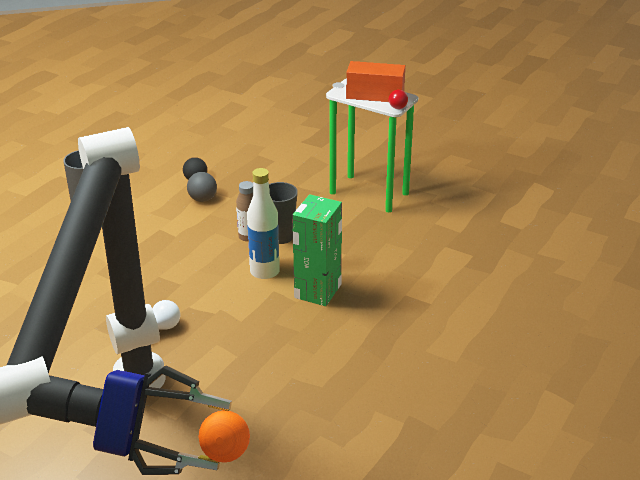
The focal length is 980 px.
The image puts the block located at (373, 80) at a depth of 2.03 metres.
The image puts the ball located at (201, 186) at a depth of 2.15 metres.
The image puts the bottle located at (263, 229) at a depth of 1.89 metres.
The image puts point (120, 317) at a depth of 1.61 metres.
The image puts point (454, 408) at a depth of 1.67 metres.
